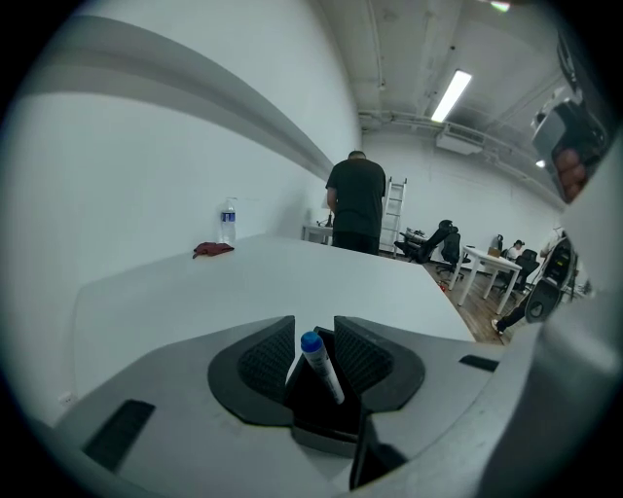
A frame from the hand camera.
Find the distance between the blue cap at pixel (x=311, y=341) and the camera. Give it in cm. Roughly is fine. If something is missing from the image, reply 'absent'.
=> Approx. 9 cm
